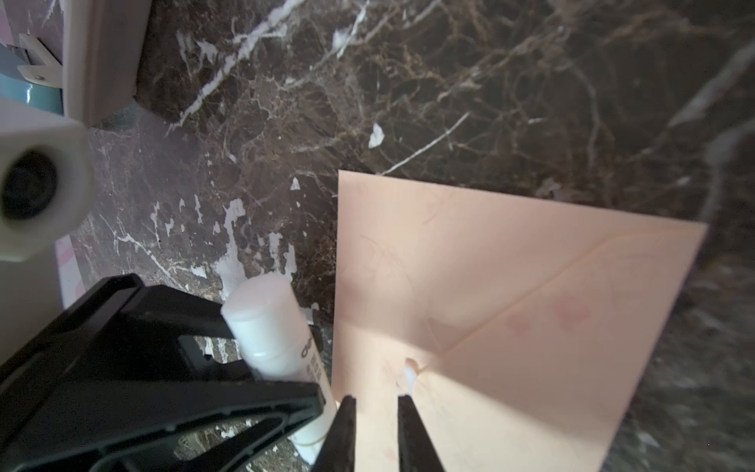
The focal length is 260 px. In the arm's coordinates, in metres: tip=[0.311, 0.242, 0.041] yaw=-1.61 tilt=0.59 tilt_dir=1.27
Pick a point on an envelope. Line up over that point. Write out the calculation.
Envelope: at (504, 300)
Where the gripper would land: (405, 342)
Offset right in the picture ≈ 0.036 m
Offset up in the picture ≈ 0.029 m
Picture right, in the arm's axes = (cos(yaw), sin(yaw)) = (cos(-1.61), sin(-1.61)) = (-0.039, -0.999)
Picture up, in the arm's axes = (-sin(yaw), cos(yaw)) = (0.999, -0.039)
Move = offset right · picture right + offset up · picture up = 0.036 · (-0.039, -0.999) + 0.029 · (0.999, -0.039) = (0.028, -0.037) m
Target = tip + move = (0.311, 0.242) + (0.028, -0.037) = (0.339, 0.205) m
Distance to move = √(0.028² + (-0.037)²) = 0.046 m
Already lined up (within 0.02 m)? 0.046 ≥ 0.02, so no
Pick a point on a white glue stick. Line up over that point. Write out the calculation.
White glue stick: at (266, 320)
Where the gripper would land: (405, 342)
Offset right in the picture ≈ -0.031 m
Offset up in the picture ≈ 0.025 m
Picture right, in the arm's axes = (cos(yaw), sin(yaw)) = (cos(-1.61), sin(-1.61)) = (-0.039, -0.999)
Picture up, in the arm's axes = (-sin(yaw), cos(yaw)) = (0.999, -0.039)
Move = offset right · picture right + offset up · picture up = -0.031 · (-0.039, -0.999) + 0.025 · (0.999, -0.039) = (0.026, 0.030) m
Target = tip + move = (0.311, 0.242) + (0.026, 0.030) = (0.337, 0.272) m
Distance to move = √(0.026² + 0.030²) = 0.040 m
Already lined up (within 0.02 m)? 0.040 ≥ 0.02, so no
